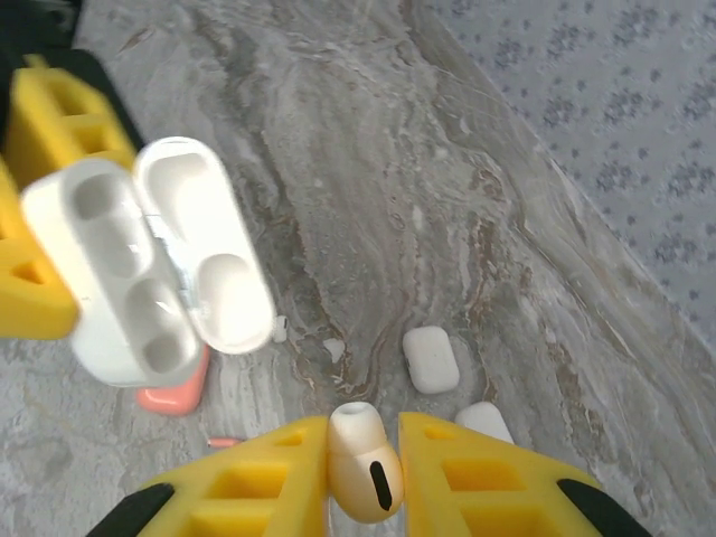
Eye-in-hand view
Relative to the camera, the white earbud seen at <364, 470> sits at a depth of 0.083 metres.
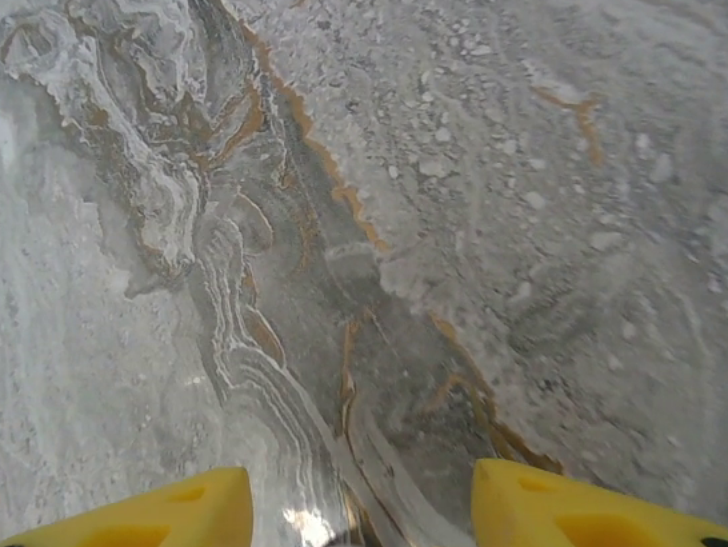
Relative to the camera, the spot at pixel <634, 371> sits at a depth of 0.101 metres.
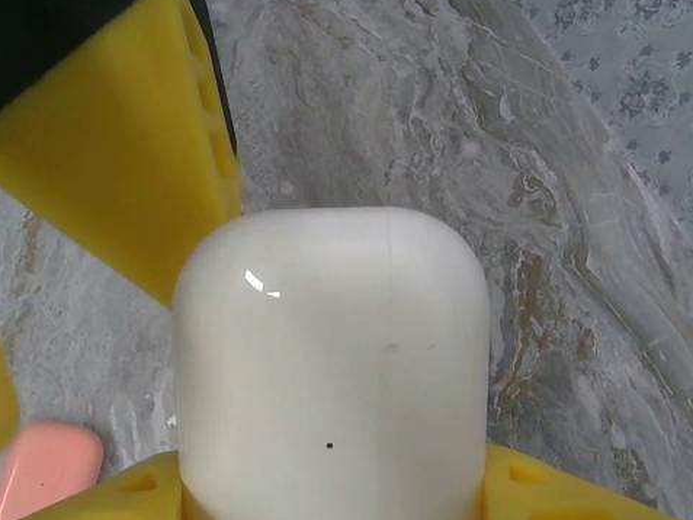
Relative to the camera, the closed white case seen at <330, 407> sits at a depth of 0.071 metres.
